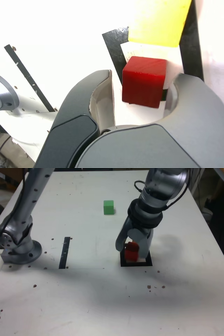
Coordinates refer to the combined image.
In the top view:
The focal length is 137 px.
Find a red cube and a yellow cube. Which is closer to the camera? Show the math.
Red cube: pixel (143, 81), depth ≈ 13.0 cm
Yellow cube: pixel (159, 21), depth ≈ 10.4 cm
Comparison: 10.4 < 13.0
Closer: yellow cube
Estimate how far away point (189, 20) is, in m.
0.13
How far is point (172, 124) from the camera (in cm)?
6.1
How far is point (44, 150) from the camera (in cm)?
6.0
